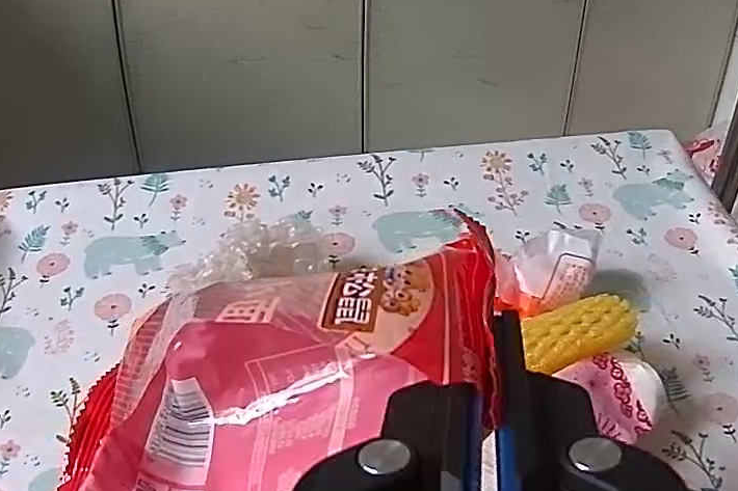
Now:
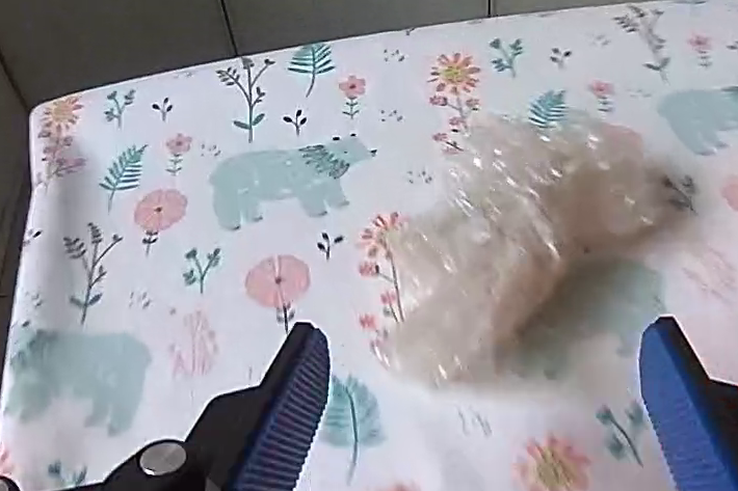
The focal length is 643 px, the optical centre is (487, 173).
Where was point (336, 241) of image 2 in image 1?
[150, 288]
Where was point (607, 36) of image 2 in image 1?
[350, 175]
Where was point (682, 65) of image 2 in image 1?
[402, 195]
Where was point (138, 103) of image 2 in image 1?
[48, 199]
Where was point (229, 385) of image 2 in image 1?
[74, 358]
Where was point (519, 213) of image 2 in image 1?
[235, 267]
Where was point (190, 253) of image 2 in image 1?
[66, 289]
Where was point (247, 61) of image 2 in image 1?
[117, 180]
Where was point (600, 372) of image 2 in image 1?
hidden
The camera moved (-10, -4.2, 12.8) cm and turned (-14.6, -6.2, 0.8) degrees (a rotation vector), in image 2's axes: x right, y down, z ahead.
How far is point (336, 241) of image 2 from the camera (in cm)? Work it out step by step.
In image 1: (150, 288)
Lens distortion: too large to triangulate
Depth ≈ 21.7 cm
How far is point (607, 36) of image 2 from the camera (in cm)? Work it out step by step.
In image 1: (350, 175)
Lens distortion: small
Without the rotation = (350, 175) rotated by (14.6, 6.2, -0.8) degrees = (417, 10)
Disparity in x = 417 − 607 = -190 px
Pixels from centre = 417 − 487 = -70 px
Depth = (focal length × move right − pixels from centre × move ahead) / disparity = (643 × (-10) − (-70) × 12.8) / (-190) = (-6430 − (-896)) / (-190) = -5534 / (-190) = 29.1 cm
